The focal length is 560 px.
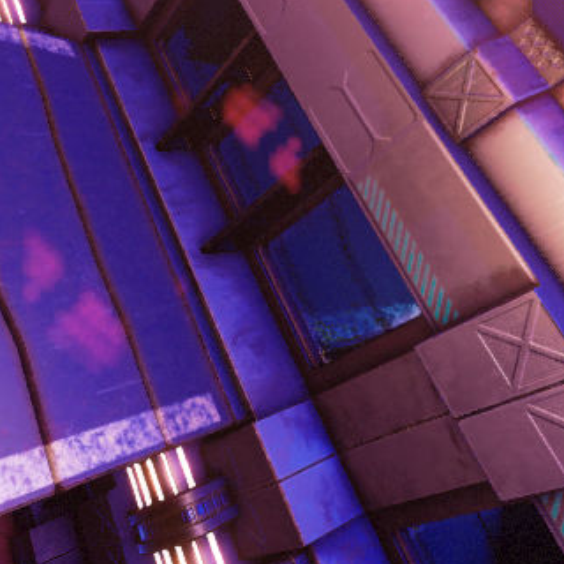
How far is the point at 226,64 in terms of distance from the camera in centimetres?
455

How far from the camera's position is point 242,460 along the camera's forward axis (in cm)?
460

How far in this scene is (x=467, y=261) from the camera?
3427 mm

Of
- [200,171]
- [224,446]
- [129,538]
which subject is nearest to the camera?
[224,446]

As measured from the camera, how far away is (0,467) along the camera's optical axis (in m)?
3.16

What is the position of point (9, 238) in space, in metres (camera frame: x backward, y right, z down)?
(-3.81, -1.97, -0.31)

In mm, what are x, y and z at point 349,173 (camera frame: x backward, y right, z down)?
(-3811, 429, -739)

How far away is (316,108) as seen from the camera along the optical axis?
3.90 metres

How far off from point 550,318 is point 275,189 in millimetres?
2072

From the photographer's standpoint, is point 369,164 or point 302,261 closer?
point 369,164

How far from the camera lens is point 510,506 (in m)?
4.26

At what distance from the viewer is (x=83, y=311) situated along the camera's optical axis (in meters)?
3.99

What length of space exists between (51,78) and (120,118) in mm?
770

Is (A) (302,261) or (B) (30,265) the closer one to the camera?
(B) (30,265)

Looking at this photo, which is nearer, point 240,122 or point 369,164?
point 369,164

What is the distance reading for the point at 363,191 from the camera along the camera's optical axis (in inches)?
148

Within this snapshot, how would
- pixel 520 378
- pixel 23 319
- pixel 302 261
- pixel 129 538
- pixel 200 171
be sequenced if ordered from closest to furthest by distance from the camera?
pixel 520 378 < pixel 23 319 < pixel 302 261 < pixel 200 171 < pixel 129 538

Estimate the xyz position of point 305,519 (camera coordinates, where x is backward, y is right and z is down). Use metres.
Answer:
(-4.37, 0.12, 1.65)

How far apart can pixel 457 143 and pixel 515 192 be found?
1.40 ft

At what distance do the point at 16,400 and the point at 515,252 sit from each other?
2990 millimetres

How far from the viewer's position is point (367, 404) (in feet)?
14.7

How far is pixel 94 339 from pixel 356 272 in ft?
6.98

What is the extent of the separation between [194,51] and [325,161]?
219 centimetres
